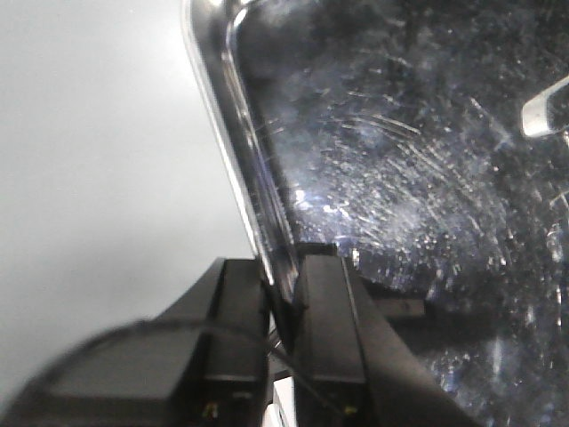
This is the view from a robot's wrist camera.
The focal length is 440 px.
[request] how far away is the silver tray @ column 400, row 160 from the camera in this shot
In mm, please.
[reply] Somewhere near 153 millimetres.
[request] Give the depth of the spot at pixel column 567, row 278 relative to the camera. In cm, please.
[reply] 15.6 centimetres or so.
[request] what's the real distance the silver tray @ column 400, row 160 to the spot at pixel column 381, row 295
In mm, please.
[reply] It's about 47 millimetres.
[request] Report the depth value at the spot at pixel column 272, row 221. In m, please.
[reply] Looks like 0.144 metres.
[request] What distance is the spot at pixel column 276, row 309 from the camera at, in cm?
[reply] Roughly 11.7 centimetres.
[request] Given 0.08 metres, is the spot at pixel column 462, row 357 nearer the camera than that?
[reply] No
